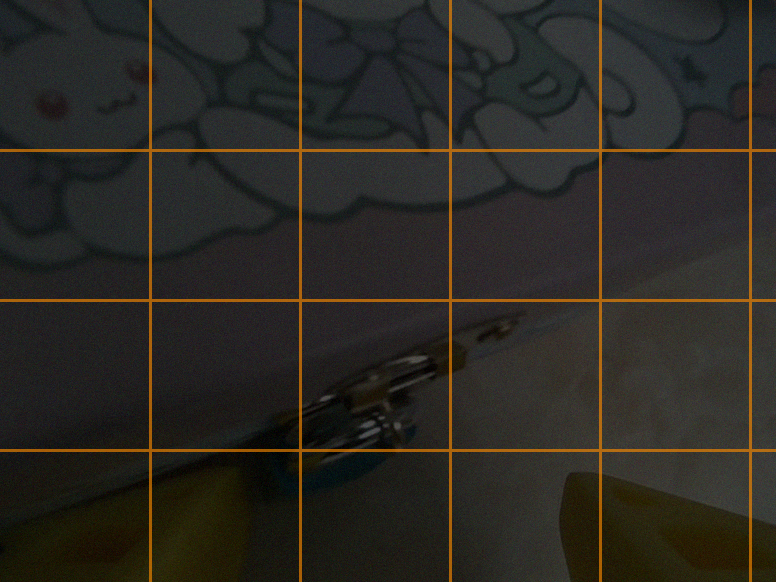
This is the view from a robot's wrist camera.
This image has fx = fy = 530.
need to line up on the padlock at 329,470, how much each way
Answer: 1.4 cm to the left and 0.3 cm up should do it.
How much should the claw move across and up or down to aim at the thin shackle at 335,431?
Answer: Move 1.2 cm to the left and 1.5 cm up.
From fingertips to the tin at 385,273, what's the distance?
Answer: roughly 5.8 cm
